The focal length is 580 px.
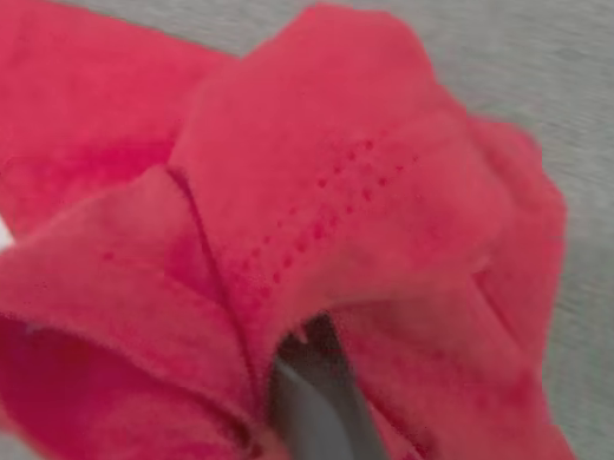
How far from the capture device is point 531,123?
18.7 cm

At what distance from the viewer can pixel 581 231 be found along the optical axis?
0.182 metres

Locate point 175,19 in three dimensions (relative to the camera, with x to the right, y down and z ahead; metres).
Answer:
(-0.047, -0.076, 0.202)

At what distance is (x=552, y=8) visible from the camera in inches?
7.50

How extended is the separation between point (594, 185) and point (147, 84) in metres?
0.142

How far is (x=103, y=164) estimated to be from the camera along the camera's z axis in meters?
0.183

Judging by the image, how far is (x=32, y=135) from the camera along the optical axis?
18.5 cm

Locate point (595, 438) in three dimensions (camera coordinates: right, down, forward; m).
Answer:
(0.080, 0.058, 0.180)

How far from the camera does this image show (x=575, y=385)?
0.593ft

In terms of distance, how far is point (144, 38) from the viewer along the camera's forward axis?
0.627ft

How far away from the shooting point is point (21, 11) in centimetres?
19.3

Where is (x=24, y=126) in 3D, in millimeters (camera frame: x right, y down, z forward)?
(-95, -34, 185)

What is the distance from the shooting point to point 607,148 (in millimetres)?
184
